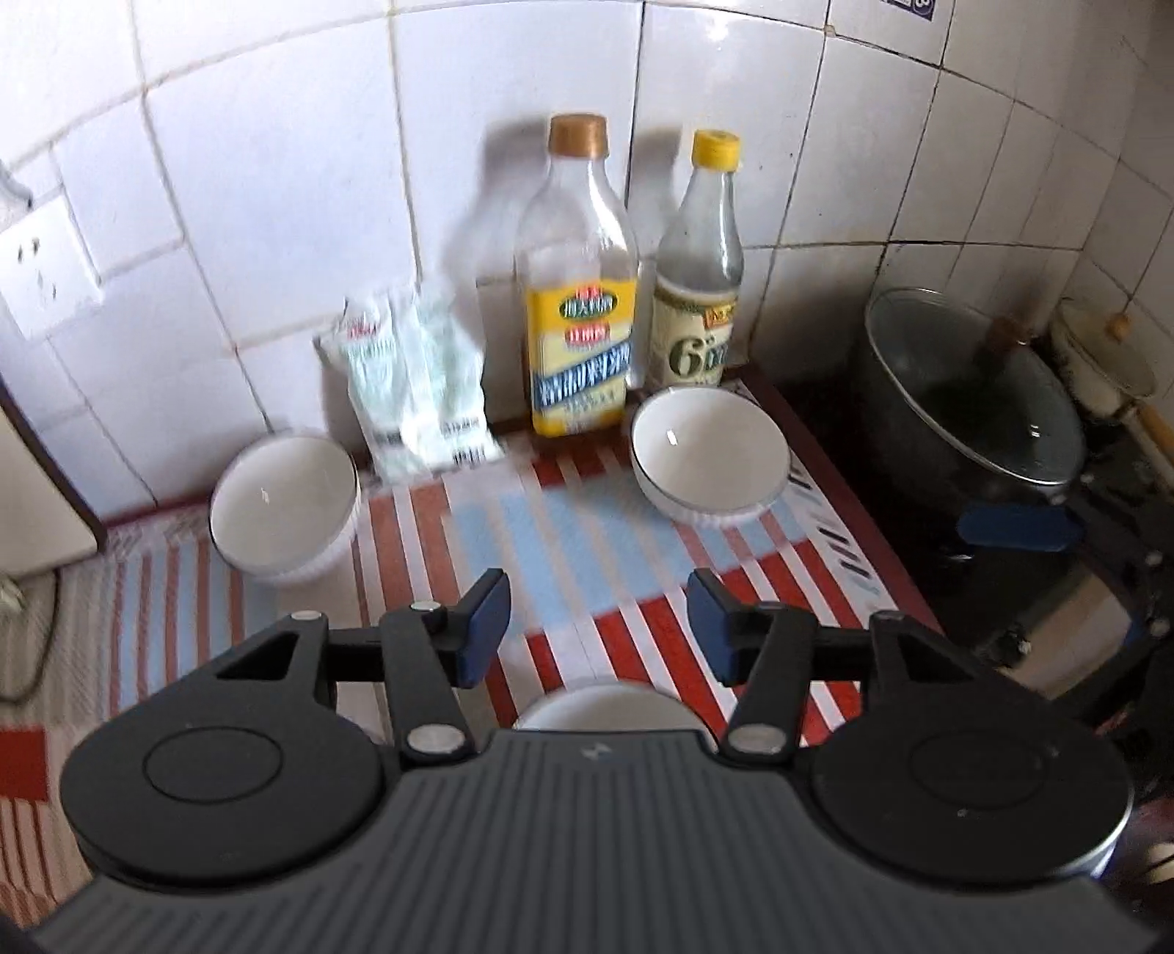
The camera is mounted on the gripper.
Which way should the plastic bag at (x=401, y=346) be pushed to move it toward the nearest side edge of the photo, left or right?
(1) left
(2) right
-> (1) left
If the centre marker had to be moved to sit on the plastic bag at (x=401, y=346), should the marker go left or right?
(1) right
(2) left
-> (2) left
